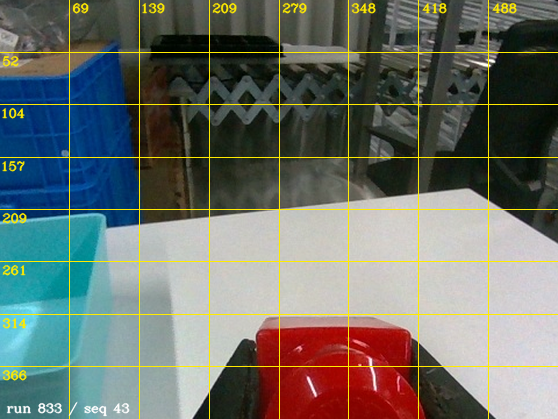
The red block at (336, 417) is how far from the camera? About 2.8in
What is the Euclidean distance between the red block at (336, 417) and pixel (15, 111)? About 27.7in
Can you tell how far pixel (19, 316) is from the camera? About 19.6in
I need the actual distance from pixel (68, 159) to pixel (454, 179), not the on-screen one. About 42.8in
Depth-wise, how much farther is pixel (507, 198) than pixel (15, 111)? About 29.4in
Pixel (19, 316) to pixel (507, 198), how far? About 52.2in
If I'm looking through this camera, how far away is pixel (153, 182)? About 46.1in
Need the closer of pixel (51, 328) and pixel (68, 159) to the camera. Pixel (51, 328)
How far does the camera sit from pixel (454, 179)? About 55.0in
